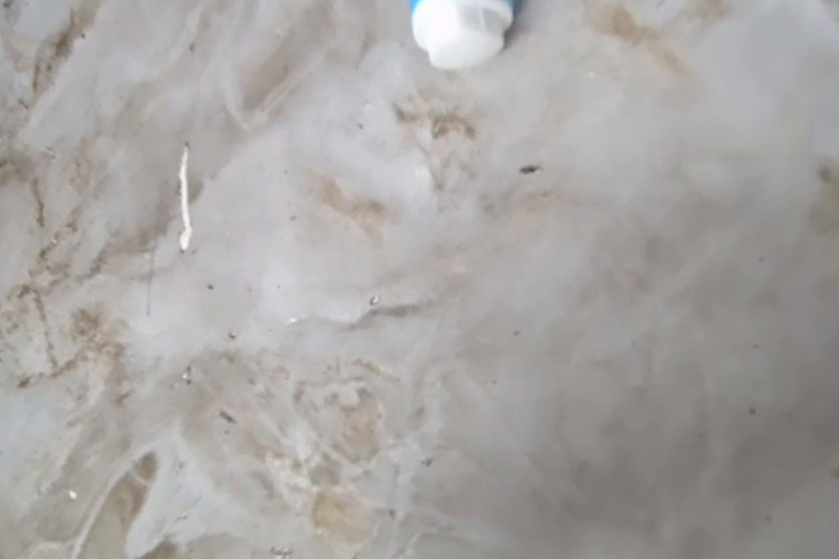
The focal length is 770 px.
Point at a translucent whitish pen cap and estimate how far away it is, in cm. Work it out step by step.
Pixel: (459, 18)
Edges: (412, 26), (508, 26)
Size in the image = 508 - 412 = 96 px
Actual size ≈ 1.4 cm
Distance from the camera = focal length · actual size / size in the image = 770 · 1.4 / 96 = 11.2 cm
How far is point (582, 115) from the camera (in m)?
0.115
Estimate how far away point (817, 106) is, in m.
0.100
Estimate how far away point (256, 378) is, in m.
0.142
